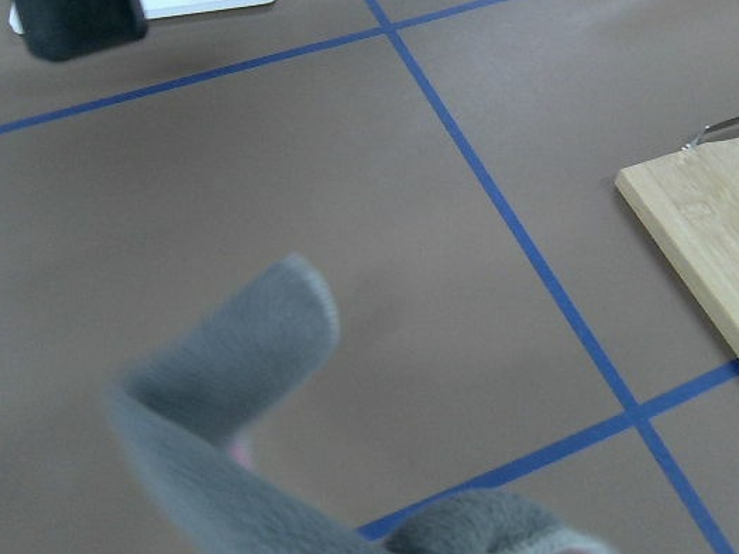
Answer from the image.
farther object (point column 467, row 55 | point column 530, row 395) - point column 467, row 55
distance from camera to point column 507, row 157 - 0.507 m
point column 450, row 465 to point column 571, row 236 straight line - 0.191 m
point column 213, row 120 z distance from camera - 0.534 m
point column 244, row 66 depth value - 0.567 m
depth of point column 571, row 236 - 0.467 m
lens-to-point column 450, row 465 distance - 0.384 m
